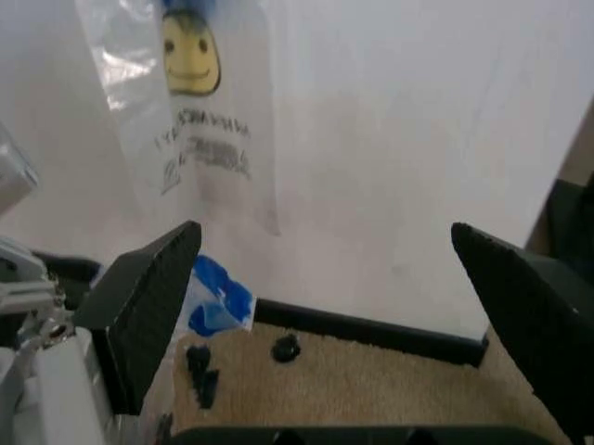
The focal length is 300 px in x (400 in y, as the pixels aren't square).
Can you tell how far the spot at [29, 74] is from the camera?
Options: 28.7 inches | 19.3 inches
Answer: 19.3 inches
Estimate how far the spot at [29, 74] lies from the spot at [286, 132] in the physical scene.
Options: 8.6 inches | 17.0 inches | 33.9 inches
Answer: 17.0 inches
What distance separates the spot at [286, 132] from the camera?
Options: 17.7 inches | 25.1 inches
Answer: 17.7 inches
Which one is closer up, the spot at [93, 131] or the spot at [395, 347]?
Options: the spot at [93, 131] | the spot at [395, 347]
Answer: the spot at [93, 131]
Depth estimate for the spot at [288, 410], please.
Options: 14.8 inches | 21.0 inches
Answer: 21.0 inches
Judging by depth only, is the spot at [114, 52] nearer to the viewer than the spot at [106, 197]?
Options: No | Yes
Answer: Yes
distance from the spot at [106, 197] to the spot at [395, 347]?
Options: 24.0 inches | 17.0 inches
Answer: 24.0 inches
